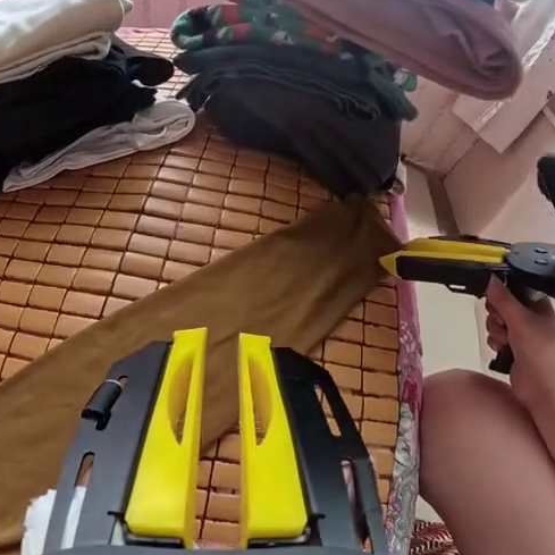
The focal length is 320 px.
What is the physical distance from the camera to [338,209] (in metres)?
0.311

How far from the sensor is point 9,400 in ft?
0.534

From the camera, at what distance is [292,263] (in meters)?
0.269

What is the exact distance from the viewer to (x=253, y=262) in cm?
26.0

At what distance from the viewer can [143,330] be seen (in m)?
0.210

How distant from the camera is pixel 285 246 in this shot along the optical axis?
0.275 meters

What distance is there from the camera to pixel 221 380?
0.209 m

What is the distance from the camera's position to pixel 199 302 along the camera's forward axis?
9.15 inches

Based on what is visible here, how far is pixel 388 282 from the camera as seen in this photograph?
296 mm
